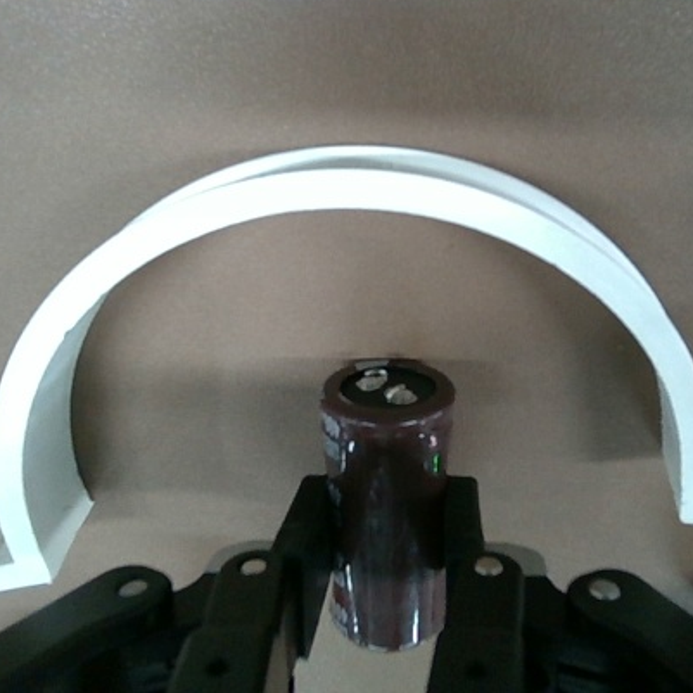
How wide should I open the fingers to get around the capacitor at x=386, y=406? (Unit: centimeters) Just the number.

2.4

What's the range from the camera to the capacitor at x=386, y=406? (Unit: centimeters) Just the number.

14.2

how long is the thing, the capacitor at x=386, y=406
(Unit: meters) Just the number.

0.067

